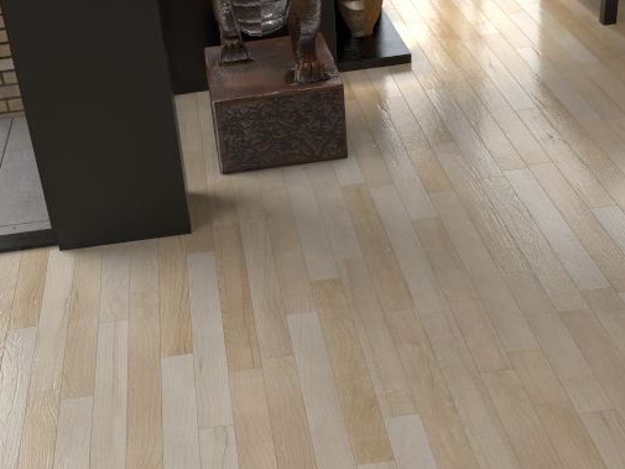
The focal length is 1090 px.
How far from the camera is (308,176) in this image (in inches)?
172

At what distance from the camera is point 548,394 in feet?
9.84

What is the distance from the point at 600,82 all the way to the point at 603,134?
0.55 m

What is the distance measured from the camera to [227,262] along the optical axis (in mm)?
3792

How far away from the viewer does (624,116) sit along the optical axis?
181 inches

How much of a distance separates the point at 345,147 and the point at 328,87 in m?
0.26

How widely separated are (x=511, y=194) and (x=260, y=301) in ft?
3.56

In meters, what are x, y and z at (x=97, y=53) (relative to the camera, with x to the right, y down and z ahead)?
(-0.71, -0.59, 3.67)

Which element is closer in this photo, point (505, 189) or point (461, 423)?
point (461, 423)

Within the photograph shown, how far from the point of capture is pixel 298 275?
368cm

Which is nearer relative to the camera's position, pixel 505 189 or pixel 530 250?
pixel 530 250

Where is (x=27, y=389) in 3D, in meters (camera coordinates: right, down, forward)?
(-0.85, 0.46, 3.19)

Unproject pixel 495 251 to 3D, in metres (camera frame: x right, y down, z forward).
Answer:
(0.60, 0.06, 3.71)

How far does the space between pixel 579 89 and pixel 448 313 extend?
1861 millimetres

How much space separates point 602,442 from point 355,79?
279 cm

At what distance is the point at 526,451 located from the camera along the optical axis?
2790 millimetres

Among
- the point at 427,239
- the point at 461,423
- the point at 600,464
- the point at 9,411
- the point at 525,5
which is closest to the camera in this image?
the point at 600,464

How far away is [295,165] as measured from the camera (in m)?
4.46

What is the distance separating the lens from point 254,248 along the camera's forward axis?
12.7 ft

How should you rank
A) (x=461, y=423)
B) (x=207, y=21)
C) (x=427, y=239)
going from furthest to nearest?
(x=207, y=21) > (x=427, y=239) > (x=461, y=423)

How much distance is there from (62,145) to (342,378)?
1.36m

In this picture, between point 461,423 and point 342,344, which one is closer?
point 461,423

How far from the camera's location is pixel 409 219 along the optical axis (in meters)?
3.97
